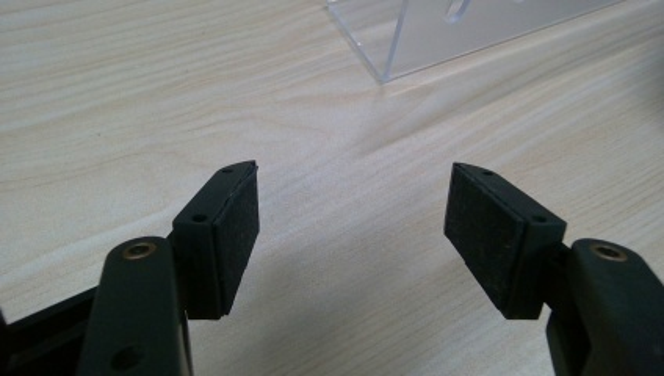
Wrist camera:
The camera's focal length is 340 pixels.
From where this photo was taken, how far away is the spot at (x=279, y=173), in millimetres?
143 millimetres
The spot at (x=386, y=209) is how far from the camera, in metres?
0.139 metres
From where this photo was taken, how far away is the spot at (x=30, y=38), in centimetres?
16.7 centimetres
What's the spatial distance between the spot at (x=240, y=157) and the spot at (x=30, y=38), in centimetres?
12.8 centimetres
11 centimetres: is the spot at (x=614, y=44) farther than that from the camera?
Yes
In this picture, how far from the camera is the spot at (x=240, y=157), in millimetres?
145 millimetres
